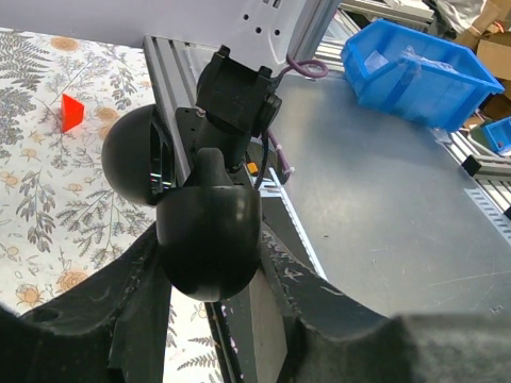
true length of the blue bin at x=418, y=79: 0.263 m.
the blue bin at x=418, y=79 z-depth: 0.772 m.
